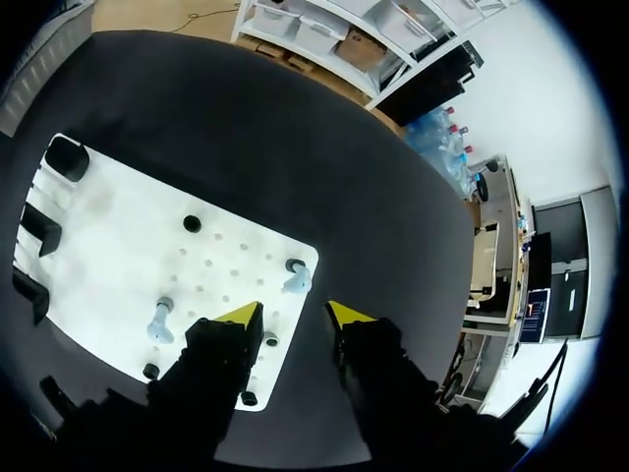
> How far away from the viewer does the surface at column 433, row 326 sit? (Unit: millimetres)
around 240 mm
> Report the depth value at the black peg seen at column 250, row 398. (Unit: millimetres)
around 120 mm
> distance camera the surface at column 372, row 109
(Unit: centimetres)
around 133.9 cm
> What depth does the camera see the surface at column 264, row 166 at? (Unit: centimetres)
around 16.3 cm
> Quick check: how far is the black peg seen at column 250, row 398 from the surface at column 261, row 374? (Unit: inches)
around 1.0 in
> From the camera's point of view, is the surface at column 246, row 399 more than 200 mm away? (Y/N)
N
